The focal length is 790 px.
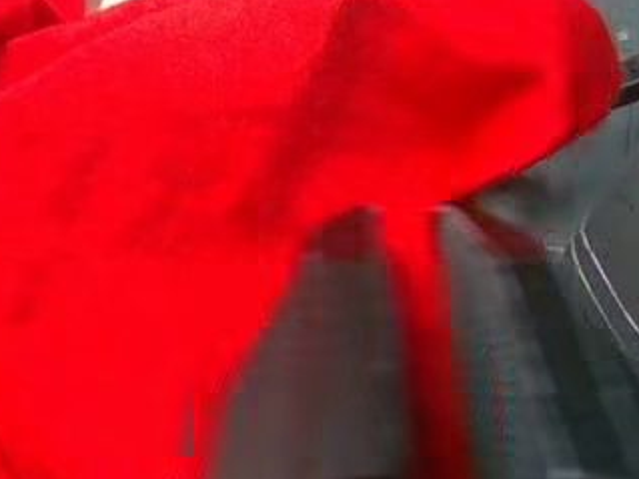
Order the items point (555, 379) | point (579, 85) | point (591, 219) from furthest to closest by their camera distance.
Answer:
1. point (591, 219)
2. point (579, 85)
3. point (555, 379)

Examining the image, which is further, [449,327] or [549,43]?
[549,43]

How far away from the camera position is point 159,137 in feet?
0.368

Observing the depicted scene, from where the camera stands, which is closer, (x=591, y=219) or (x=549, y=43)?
(x=549, y=43)

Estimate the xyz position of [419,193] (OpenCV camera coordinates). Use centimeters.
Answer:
(1.3, -0.6, 10.5)

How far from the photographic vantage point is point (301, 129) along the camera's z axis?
10.7cm

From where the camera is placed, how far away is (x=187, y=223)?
111mm

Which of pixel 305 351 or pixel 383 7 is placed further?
pixel 383 7

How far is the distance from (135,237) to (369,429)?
5.9cm

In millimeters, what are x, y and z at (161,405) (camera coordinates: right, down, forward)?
(-20, 21, 102)

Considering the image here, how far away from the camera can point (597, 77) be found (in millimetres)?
105

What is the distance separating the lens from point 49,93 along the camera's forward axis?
119 mm

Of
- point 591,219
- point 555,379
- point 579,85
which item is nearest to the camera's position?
point 555,379

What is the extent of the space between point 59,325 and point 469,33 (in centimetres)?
7.0

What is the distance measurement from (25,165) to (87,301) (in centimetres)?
2.4

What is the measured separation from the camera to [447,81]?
10.5 cm

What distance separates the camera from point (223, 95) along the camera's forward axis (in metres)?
0.109

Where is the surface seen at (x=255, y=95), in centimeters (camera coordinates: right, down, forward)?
(-0.9, -2.0, 10.8)

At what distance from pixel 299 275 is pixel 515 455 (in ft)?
0.092

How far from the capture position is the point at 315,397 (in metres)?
0.067

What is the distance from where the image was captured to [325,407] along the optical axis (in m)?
0.066

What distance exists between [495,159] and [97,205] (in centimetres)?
5.7
